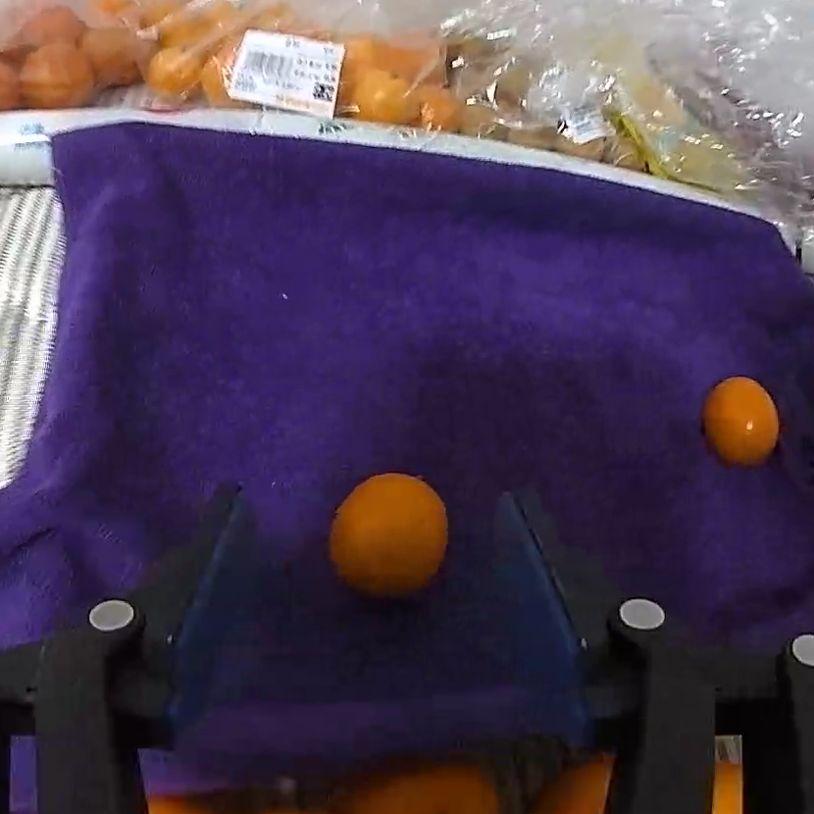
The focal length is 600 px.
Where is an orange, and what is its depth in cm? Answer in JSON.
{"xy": [387, 534], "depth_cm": 14.9}
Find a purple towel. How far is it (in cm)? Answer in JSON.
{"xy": [385, 304], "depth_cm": 22.7}
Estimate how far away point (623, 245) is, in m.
0.270
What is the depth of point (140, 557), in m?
0.137
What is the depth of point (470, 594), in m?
0.168
